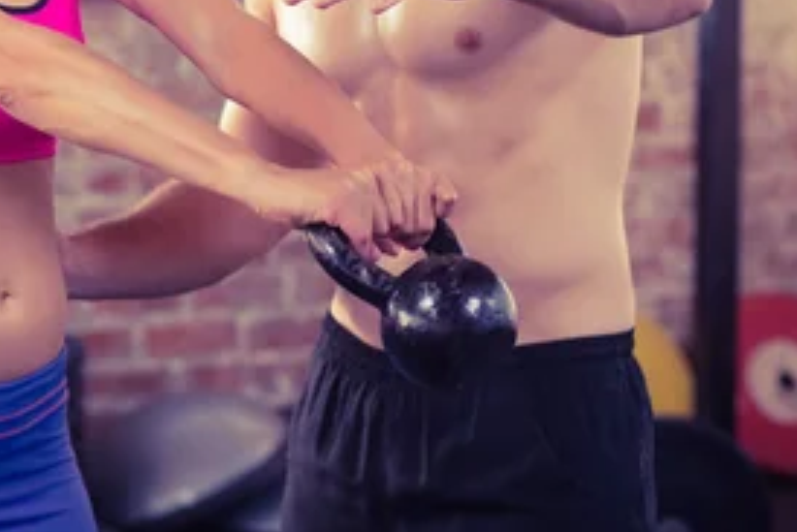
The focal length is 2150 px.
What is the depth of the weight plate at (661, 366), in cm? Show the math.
Endpoints: (647, 315), (678, 418)
Actual size ≈ 24.2 cm
Apparent size = sqrt((678 - 647)^2 + (418 - 315)^2) = 108 px
Depth = focal length * actual size / apparent size = 2150 * 24.2 / 108 = 481.8 cm
